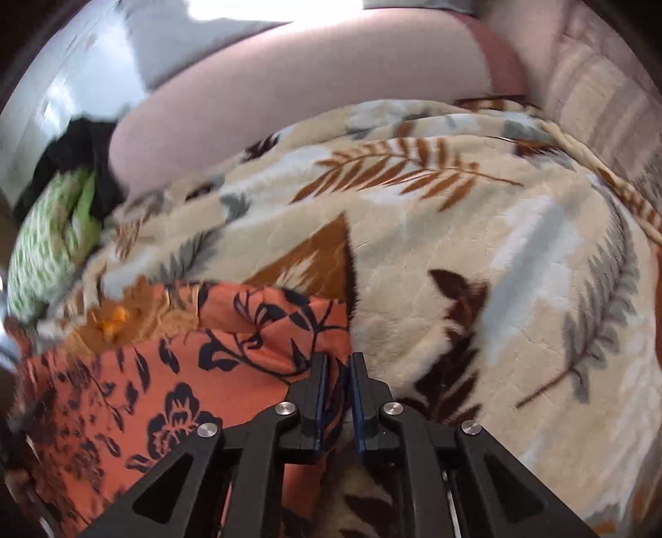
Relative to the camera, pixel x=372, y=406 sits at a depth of 3.0in.
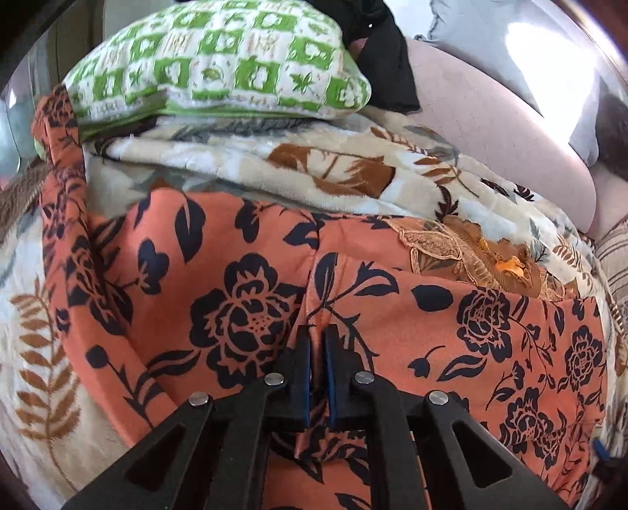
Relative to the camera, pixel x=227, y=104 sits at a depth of 8.1in.
